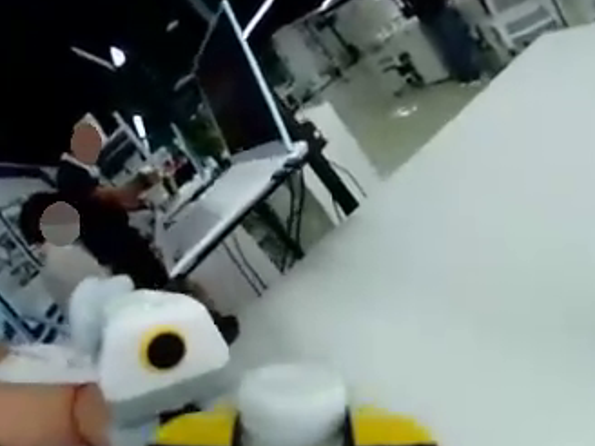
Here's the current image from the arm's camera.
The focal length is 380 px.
As the crow flies, the surface at (476, 407) to the surface at (360, 285) is 24 cm.
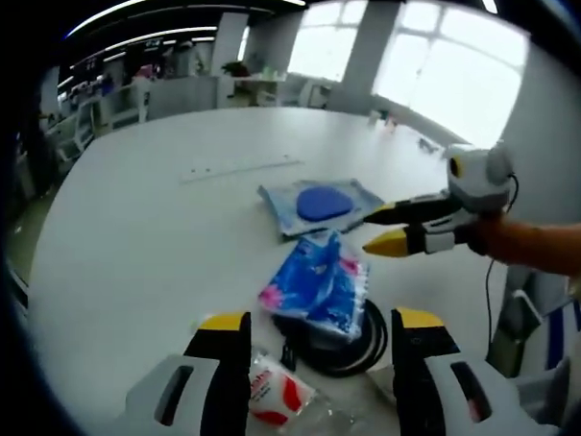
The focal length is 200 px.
As the crow flies, the surface at (156, 221) to the surface at (451, 199) is 43 cm.
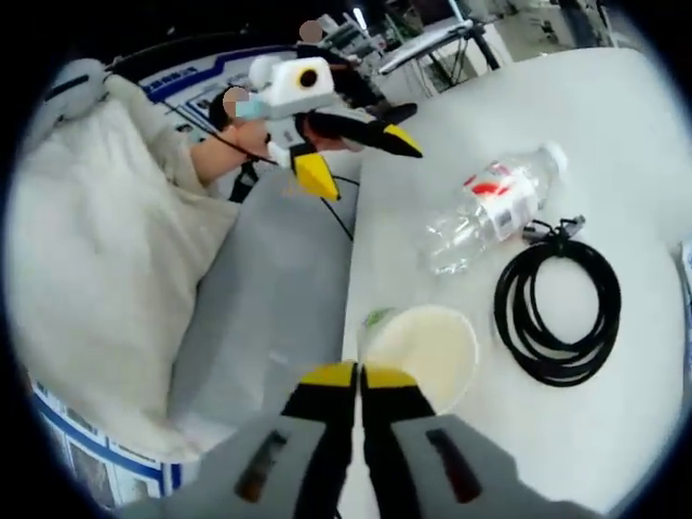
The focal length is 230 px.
As the crow flies, the surface at (353, 177) to the surface at (385, 216) is 20 cm.
